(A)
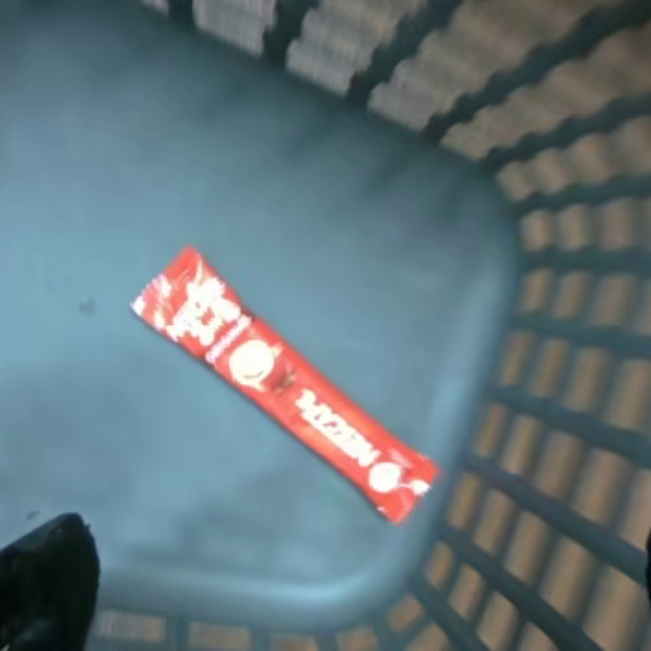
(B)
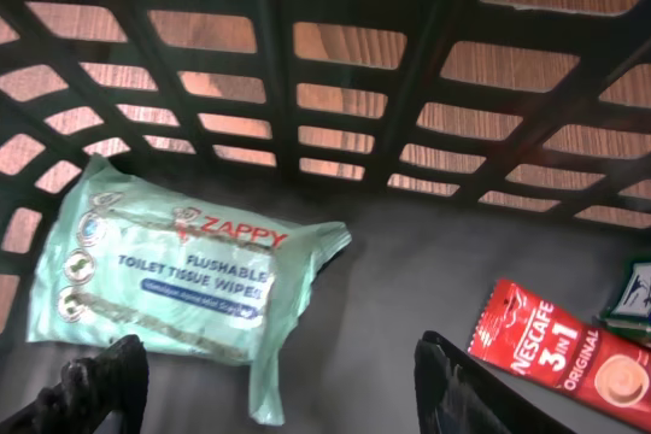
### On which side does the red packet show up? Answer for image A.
left

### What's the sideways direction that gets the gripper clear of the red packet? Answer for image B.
left

